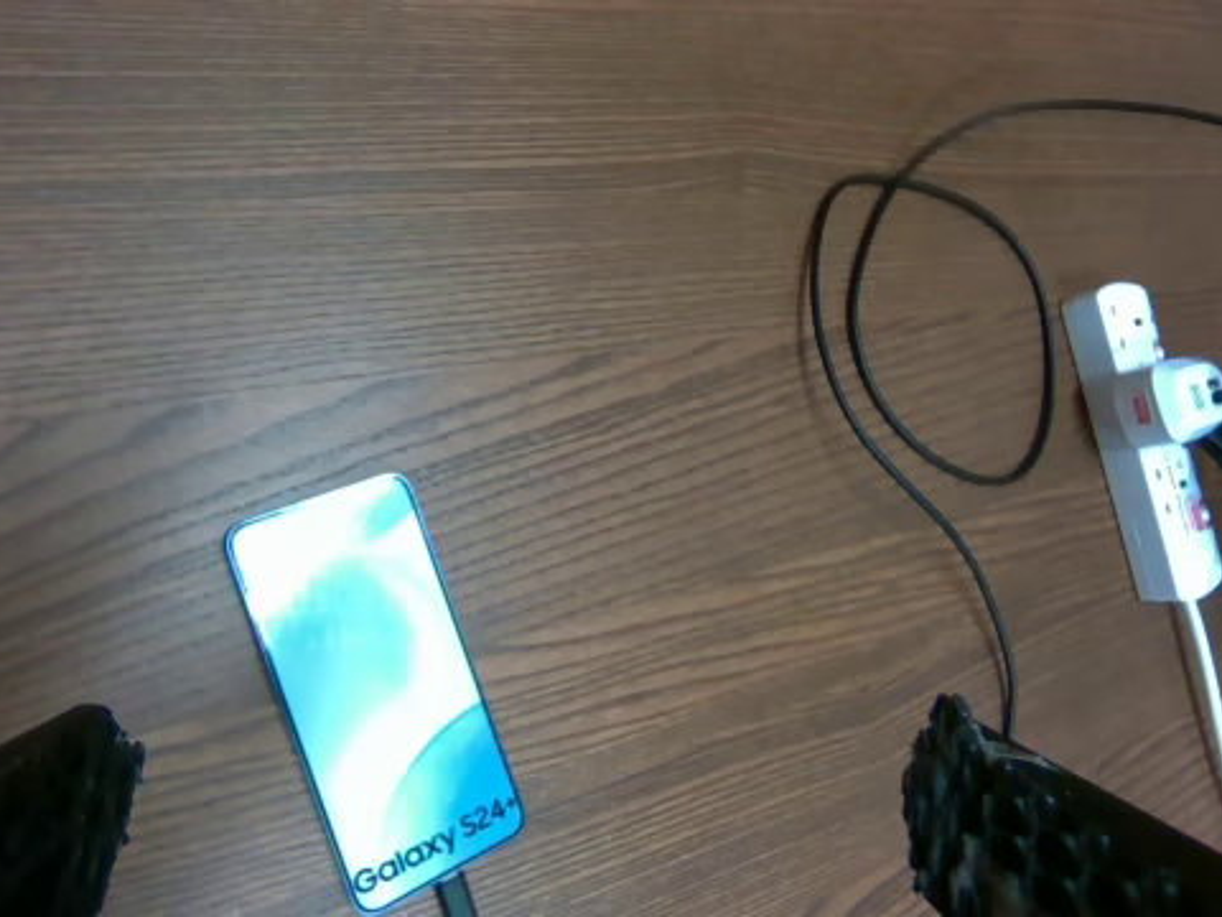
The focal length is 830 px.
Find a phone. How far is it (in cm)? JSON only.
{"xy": [339, 582], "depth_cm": 32.4}
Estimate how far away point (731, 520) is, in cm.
41.3
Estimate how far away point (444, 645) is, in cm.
33.6
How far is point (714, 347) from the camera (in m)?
0.425
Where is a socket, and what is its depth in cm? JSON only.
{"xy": [1154, 485], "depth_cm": 51.8}
